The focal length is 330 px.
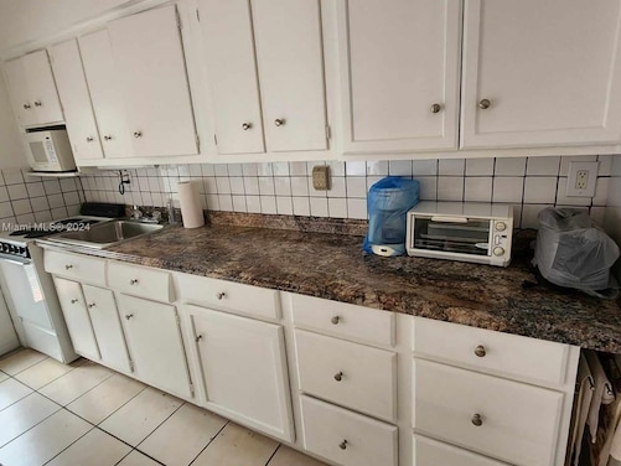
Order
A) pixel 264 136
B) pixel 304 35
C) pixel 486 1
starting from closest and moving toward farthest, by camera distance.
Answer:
pixel 486 1 < pixel 304 35 < pixel 264 136

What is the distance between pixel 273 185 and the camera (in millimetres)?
1912

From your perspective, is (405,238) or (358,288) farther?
(405,238)

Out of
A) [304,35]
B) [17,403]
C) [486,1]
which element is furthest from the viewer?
[17,403]

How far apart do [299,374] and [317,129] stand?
1011mm

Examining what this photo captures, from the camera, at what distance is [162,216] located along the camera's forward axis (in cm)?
242

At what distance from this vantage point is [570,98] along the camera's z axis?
919 mm

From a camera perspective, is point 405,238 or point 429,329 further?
point 405,238

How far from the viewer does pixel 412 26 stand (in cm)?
106

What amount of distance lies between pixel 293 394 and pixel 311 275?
1.84 feet

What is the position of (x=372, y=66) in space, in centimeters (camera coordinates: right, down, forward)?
(22, -59, 116)

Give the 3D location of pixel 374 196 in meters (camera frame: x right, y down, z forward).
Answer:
(0.28, -0.16, 1.39)

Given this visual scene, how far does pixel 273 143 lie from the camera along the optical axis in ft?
4.80

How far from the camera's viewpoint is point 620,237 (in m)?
1.02

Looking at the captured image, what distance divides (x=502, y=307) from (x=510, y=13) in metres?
0.87

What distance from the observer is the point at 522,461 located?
99cm

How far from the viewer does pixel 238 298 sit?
1418 millimetres

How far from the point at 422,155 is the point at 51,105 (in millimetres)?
2385

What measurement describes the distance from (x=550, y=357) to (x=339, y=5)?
130 centimetres

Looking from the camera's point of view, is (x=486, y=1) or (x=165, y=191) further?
(x=165, y=191)

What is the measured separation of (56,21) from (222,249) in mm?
1591

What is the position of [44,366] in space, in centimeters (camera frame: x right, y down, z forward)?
(-191, 96, 250)

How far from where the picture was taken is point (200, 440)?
5.71ft
